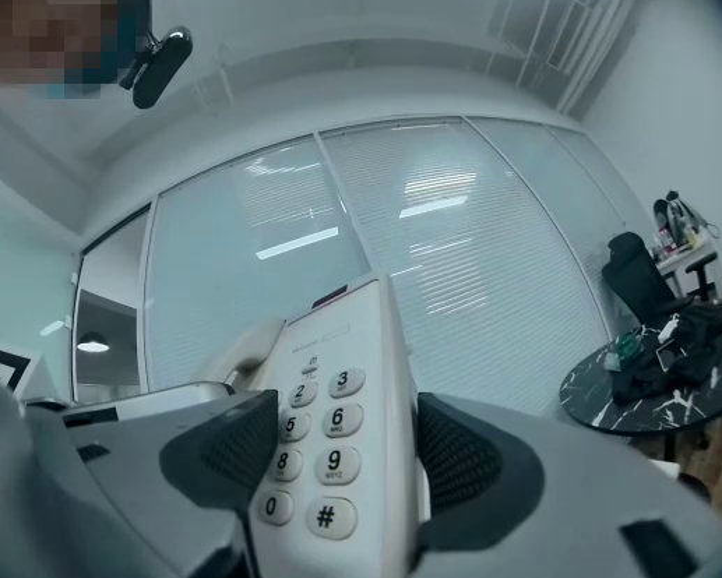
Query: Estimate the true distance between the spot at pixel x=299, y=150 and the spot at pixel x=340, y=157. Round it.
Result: ~24 centimetres
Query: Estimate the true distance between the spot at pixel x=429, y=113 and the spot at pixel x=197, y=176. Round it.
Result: ~154 centimetres
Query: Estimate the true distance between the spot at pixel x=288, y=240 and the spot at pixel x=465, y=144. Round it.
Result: ~120 centimetres
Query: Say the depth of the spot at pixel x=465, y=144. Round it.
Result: ~109 centimetres
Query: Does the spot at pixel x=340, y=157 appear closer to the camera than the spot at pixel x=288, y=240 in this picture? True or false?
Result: False
